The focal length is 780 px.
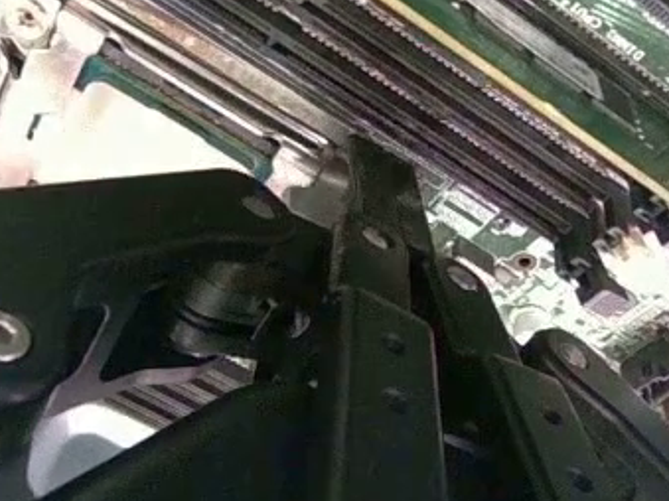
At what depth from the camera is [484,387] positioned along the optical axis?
98 millimetres

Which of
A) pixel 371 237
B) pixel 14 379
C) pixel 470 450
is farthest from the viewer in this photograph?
pixel 371 237

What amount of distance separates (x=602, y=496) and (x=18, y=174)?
140mm

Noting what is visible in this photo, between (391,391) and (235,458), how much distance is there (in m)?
0.019

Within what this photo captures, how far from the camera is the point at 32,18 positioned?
0.484 ft

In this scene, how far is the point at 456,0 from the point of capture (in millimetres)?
117

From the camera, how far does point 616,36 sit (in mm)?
138

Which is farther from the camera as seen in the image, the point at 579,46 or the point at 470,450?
the point at 579,46

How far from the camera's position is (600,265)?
15.5 centimetres

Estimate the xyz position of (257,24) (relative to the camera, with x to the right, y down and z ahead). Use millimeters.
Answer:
(-14, -42, 143)

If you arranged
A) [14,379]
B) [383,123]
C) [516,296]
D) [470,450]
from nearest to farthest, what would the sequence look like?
[14,379] < [470,450] < [383,123] < [516,296]

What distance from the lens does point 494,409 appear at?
0.309 ft

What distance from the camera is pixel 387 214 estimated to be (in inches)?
5.25

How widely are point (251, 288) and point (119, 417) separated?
0.145 meters

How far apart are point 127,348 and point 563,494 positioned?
2.22 inches

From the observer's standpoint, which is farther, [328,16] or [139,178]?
[328,16]

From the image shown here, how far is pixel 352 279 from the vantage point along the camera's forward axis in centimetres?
10.8

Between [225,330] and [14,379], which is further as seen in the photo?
[225,330]

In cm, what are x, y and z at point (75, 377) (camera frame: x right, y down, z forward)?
(-3.1, 1.5, 9.4)

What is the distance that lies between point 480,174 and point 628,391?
0.181ft

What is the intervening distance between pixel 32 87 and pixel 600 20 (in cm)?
11.0

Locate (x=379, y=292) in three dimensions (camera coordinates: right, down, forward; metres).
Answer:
(0.006, 0.006, 0.108)

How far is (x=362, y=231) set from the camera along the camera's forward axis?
12.3 centimetres
